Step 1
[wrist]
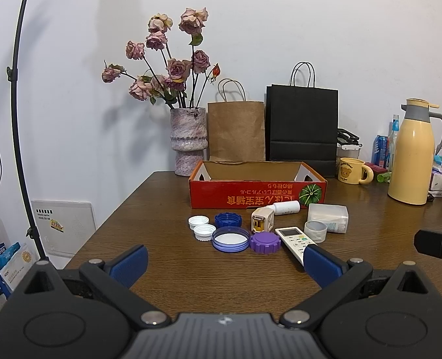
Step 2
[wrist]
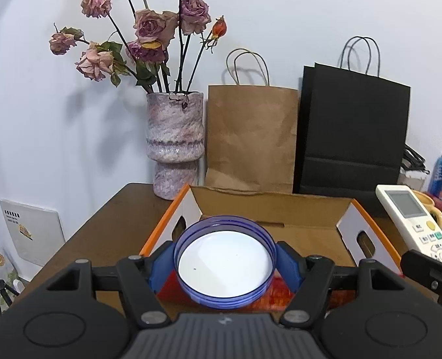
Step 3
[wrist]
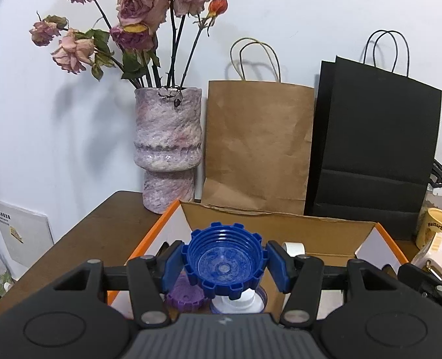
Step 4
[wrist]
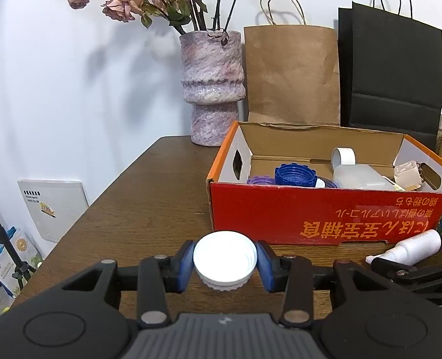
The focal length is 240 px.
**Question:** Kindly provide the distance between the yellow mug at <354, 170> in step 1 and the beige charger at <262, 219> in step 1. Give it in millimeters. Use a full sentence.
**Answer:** The straight-line distance between the yellow mug at <354, 170> in step 1 and the beige charger at <262, 219> in step 1 is 504 millimeters.

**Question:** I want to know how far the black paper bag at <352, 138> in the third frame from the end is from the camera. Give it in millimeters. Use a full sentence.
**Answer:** The black paper bag at <352, 138> in the third frame from the end has a depth from the camera of 469 millimeters.

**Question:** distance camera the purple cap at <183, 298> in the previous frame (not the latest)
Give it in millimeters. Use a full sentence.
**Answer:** Looking through the camera, the purple cap at <183, 298> in the previous frame (not the latest) is about 251 millimeters away.

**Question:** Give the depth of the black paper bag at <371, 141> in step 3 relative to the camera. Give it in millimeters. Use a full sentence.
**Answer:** From the lens, the black paper bag at <371, 141> in step 3 is about 372 millimeters away.

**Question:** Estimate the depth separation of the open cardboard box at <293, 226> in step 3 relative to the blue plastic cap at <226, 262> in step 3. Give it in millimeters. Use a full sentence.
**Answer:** The open cardboard box at <293, 226> in step 3 is more remote from the camera than the blue plastic cap at <226, 262> in step 3 by 218 millimeters.

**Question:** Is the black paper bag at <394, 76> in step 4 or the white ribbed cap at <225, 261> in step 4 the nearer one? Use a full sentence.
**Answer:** Looking at the black paper bag at <394, 76> in step 4 and the white ribbed cap at <225, 261> in step 4, the camera sits closer to the white ribbed cap.

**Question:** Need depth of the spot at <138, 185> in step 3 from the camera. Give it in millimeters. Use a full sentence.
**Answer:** The z-distance from the camera to the spot at <138, 185> in step 3 is 589 millimeters.

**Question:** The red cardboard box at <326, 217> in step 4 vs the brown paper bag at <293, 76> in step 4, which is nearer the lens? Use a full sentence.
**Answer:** Of the red cardboard box at <326, 217> in step 4 and the brown paper bag at <293, 76> in step 4, the lower depth value goes to the red cardboard box.

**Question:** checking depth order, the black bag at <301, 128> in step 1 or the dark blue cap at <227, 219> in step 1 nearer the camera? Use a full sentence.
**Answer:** Checking the black bag at <301, 128> in step 1 against the dark blue cap at <227, 219> in step 1, the one with less depth is the dark blue cap.

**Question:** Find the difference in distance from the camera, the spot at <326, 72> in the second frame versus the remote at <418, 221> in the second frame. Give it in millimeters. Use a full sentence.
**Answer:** The spot at <326, 72> in the second frame sits deeper in the scene than the remote at <418, 221> in the second frame, by 302 millimeters.

